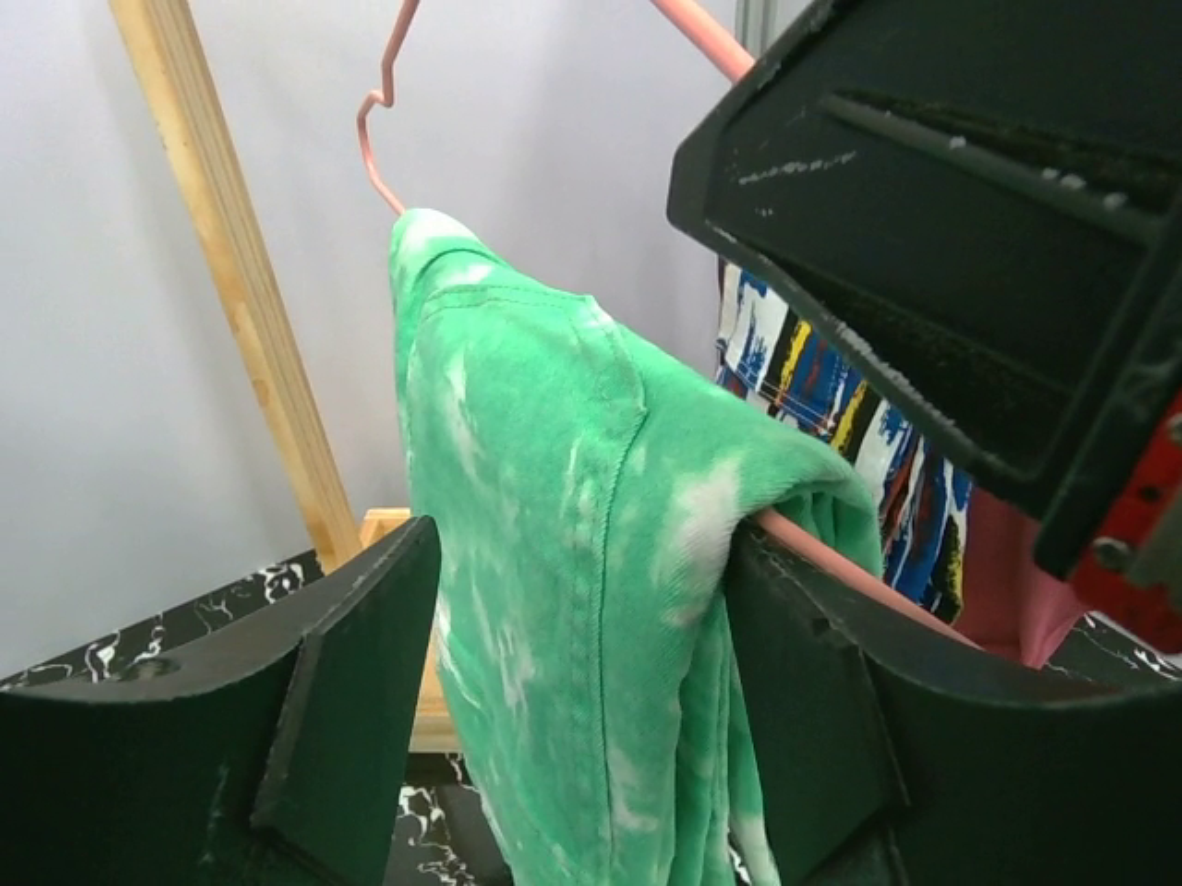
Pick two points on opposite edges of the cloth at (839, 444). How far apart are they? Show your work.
Actual size ≈ 23.4 cm
Edge pixels: (718, 328), (962, 562)
Apparent size = √((962 − 718)² + (562 − 328)²) = 338 px
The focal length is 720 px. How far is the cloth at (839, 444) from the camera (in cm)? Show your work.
Depth = focal length × actual size ÷ apparent size = 720 × 23.4 ÷ 338 = 49.8 cm
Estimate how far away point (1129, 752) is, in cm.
4.5
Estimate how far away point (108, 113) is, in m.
0.493
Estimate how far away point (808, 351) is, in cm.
44.2
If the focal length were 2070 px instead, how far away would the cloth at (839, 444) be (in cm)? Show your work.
Depth = focal length × actual size ÷ apparent size = 2070 × 23.4 ÷ 338 = 143.3 cm
